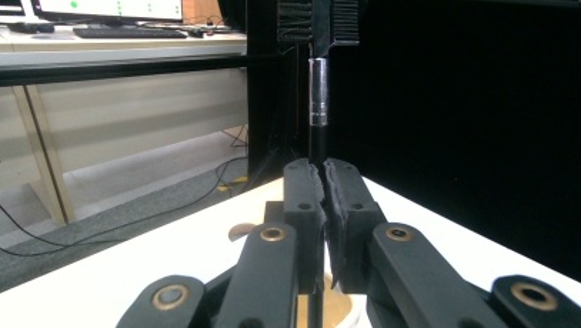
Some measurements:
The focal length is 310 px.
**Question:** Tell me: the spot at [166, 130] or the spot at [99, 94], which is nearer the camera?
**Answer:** The spot at [99, 94].

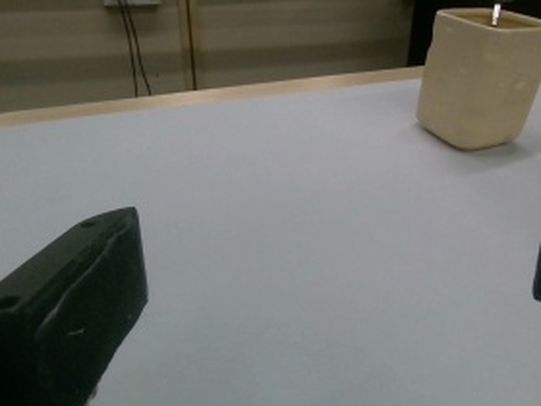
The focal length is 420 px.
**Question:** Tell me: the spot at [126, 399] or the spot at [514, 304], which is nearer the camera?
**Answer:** The spot at [126, 399].

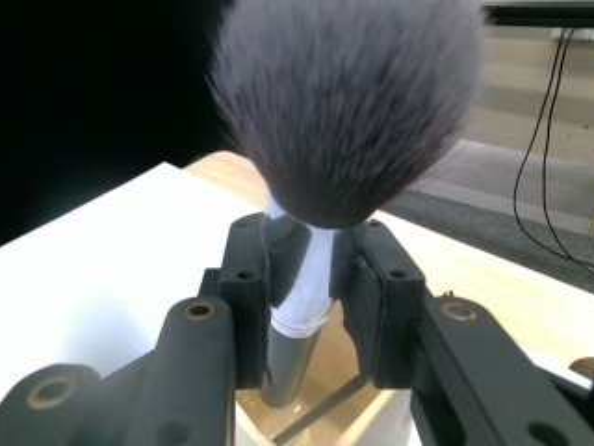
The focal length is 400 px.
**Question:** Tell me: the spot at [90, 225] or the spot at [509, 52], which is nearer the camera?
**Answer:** The spot at [90, 225].

